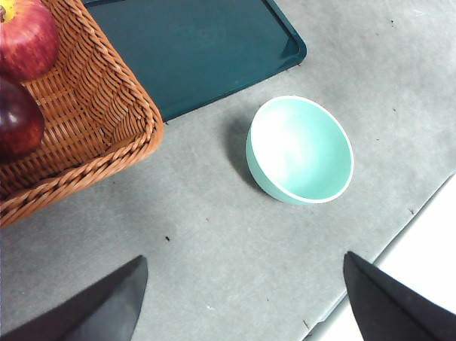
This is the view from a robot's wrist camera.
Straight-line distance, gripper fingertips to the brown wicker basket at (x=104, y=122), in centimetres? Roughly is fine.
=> Something like 25 cm.
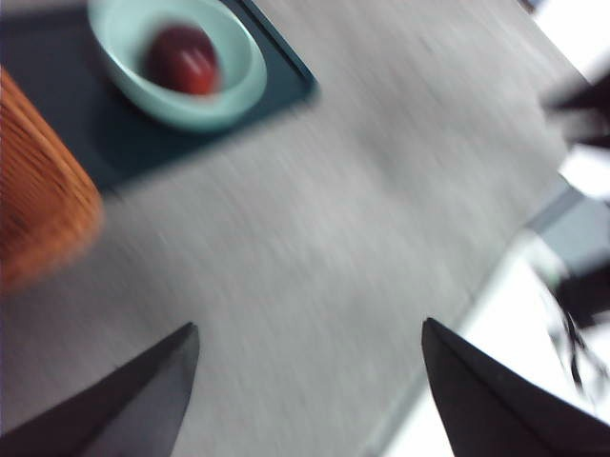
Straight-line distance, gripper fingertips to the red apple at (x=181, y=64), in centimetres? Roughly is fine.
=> Something like 27 cm.
